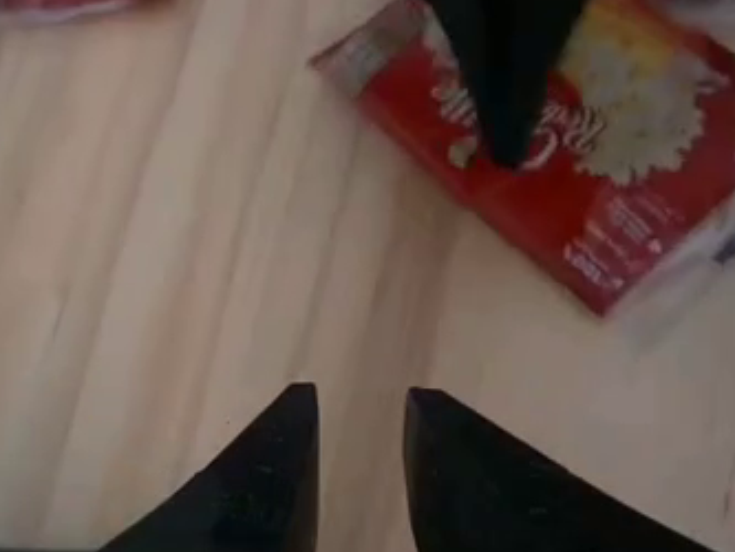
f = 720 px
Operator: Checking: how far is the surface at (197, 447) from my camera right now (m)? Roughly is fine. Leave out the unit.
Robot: 0.27
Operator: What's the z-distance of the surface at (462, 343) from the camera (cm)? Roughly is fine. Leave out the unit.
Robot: 27
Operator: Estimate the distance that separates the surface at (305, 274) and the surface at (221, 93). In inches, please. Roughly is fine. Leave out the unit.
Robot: 4
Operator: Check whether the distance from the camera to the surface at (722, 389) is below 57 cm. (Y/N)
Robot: Y
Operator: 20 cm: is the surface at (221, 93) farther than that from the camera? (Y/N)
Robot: Y
